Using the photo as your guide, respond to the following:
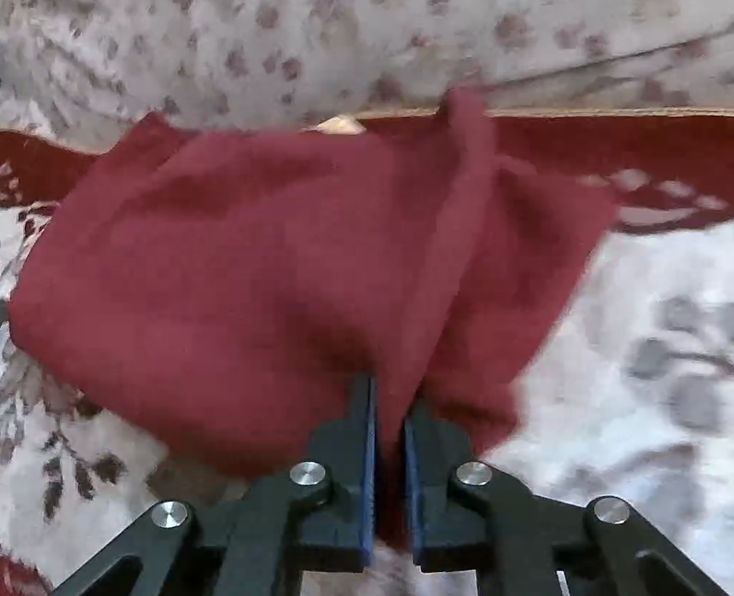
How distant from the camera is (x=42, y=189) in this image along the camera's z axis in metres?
0.511

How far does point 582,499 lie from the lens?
141mm

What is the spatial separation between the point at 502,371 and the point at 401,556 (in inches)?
3.26

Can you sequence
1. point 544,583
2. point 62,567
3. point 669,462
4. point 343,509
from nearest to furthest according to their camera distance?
point 544,583 → point 343,509 → point 669,462 → point 62,567

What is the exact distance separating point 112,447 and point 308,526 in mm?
206

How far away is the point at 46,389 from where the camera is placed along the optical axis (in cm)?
25.5

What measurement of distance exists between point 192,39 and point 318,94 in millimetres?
168

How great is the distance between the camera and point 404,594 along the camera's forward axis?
0.460 feet

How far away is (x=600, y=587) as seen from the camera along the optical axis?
52 millimetres

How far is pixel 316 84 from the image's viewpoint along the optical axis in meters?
0.371

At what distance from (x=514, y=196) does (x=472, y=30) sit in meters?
0.180

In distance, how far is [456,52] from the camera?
0.309 meters

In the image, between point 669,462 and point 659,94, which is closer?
point 669,462

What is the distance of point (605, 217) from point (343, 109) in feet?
0.873

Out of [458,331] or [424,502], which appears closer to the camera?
[424,502]

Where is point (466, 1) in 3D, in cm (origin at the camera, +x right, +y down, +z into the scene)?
(7.6, -23.0, 28.6)

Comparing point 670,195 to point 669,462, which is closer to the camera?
point 669,462

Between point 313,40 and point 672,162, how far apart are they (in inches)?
12.32

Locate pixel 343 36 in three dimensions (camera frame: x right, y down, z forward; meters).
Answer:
(-0.022, -0.224, 0.336)

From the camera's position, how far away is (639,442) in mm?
146

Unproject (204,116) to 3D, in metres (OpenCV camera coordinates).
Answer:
(-0.180, -0.196, 0.436)

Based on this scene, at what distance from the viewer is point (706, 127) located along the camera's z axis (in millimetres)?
248

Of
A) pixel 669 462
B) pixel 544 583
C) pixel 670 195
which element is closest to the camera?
pixel 544 583
